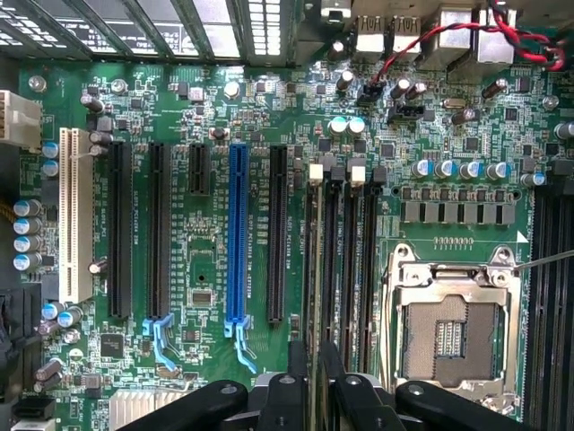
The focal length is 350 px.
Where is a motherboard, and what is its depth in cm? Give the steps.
Position in the image: (230, 213)
Edges: (21, 246), (530, 245)
Size in the image = √((530 - 21)² + (246 - 245)²) = 509 px
Physical size ≈ 27.2 cm
Distance from the camera = focal length · physical size / size in the image = 350 · 27.2 / 509 = 18.7 cm
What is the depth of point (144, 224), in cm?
18.9
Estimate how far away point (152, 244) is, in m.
0.185
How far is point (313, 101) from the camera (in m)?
0.189
